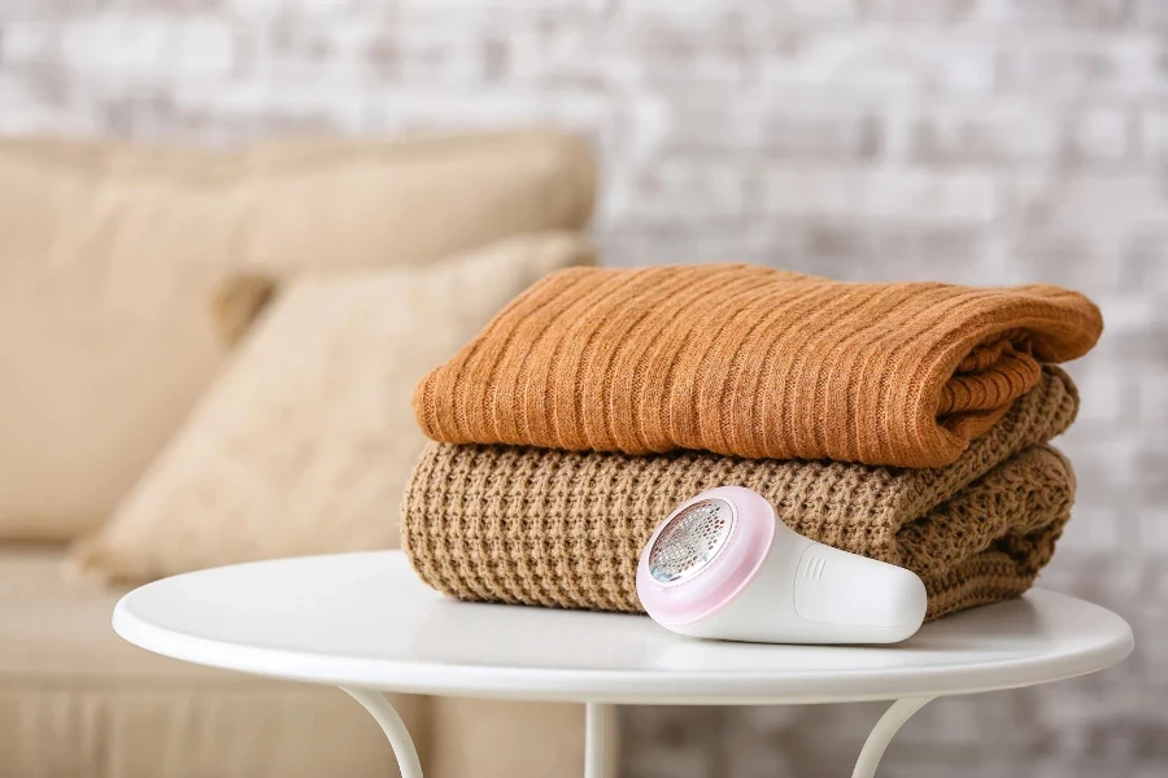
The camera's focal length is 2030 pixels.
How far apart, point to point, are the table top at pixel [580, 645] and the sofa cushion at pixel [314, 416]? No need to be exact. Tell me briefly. Roughly 23 inches.
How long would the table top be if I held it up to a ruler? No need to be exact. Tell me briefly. I'd say 17 inches.
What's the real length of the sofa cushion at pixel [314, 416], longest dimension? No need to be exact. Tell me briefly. About 16 inches.
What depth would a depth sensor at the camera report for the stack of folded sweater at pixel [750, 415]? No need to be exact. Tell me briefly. That's 36 inches.
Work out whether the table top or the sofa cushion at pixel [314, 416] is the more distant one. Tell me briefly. That would be the sofa cushion.
